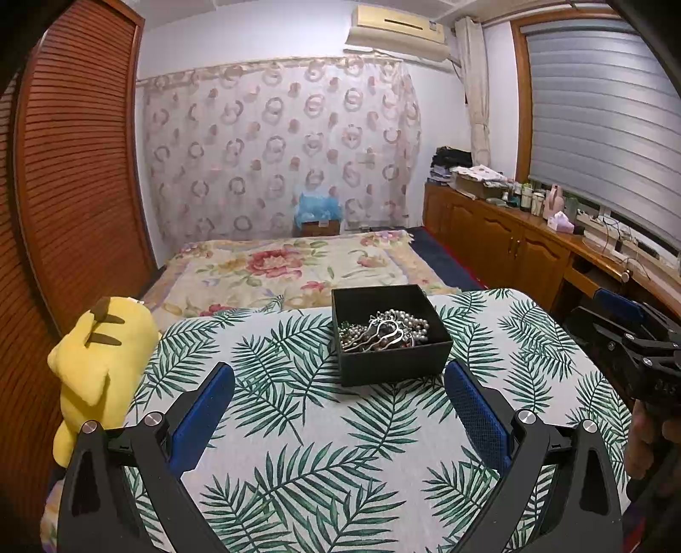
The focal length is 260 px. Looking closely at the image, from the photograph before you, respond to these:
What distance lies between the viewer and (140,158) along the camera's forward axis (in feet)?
4.829

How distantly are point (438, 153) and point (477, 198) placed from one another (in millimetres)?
700

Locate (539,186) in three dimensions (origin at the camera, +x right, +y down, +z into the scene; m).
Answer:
(1.492, -0.776, 1.427)

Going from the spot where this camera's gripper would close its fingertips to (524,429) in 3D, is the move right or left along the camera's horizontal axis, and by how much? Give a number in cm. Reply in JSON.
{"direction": "right", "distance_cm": 5.6}

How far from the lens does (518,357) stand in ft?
1.030

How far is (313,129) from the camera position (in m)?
1.804

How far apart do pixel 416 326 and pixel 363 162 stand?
6.555 ft

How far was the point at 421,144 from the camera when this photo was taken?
6.611 ft

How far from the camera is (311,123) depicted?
1.777 meters

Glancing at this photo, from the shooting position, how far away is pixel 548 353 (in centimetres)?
30.9

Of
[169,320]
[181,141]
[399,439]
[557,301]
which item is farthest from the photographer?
[181,141]

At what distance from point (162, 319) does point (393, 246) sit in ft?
3.814

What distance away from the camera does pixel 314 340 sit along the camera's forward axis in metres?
0.362

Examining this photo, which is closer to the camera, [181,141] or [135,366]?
[135,366]

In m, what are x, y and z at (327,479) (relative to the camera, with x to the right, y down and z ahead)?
(-0.012, 0.175, 0.195)

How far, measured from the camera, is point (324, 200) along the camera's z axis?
209.0 cm

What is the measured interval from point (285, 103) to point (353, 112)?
0.552 metres

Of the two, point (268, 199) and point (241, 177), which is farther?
point (268, 199)

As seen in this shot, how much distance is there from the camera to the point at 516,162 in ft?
5.013

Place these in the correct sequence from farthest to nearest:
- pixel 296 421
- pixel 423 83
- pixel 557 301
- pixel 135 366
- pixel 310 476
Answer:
pixel 423 83
pixel 557 301
pixel 135 366
pixel 296 421
pixel 310 476

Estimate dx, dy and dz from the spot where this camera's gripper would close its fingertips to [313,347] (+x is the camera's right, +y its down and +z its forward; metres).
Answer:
(-0.037, 0.044, 0.218)

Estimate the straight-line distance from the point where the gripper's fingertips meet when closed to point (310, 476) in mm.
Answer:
156

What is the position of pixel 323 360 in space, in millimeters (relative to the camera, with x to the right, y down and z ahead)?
(-22, 91, 329)

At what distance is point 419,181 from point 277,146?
4.243 ft

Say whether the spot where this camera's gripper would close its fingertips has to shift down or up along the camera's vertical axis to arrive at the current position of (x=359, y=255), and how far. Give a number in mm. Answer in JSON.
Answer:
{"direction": "up", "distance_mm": 203}

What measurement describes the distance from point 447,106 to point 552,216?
1.436 m
